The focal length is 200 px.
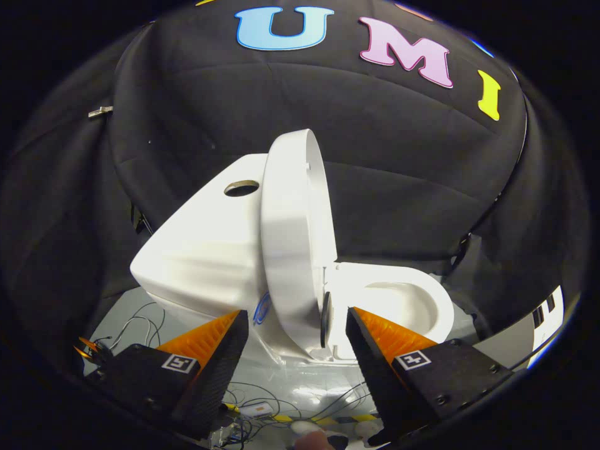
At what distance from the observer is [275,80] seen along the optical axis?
0.484 meters

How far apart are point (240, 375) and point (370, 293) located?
1.795ft

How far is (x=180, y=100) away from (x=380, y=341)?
843mm

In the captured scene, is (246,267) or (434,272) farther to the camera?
(434,272)

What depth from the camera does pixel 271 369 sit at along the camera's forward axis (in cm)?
52.2

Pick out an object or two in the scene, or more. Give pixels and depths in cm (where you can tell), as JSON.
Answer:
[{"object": "white toilet", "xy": [204, 262], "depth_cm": 15.8}, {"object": "pale grey floor", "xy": [292, 384], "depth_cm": 48.0}, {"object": "yellow-and-black striped strip", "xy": [323, 420]}]

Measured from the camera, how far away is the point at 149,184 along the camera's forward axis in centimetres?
66.3

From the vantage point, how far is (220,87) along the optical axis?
19.07 inches

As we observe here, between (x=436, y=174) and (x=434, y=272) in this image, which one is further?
(x=434, y=272)

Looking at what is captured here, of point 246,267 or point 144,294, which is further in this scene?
point 144,294

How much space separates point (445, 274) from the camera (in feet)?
3.362

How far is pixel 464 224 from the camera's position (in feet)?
2.727

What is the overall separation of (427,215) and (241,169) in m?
0.836

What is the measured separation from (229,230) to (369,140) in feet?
2.050

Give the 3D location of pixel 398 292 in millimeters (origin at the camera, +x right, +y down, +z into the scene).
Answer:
(314, 243, 565)

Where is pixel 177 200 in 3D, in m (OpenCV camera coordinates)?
(-0.530, -0.128, 0.771)

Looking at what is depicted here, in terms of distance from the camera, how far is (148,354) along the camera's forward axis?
5.7cm

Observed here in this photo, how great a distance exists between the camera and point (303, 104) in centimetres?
54.3
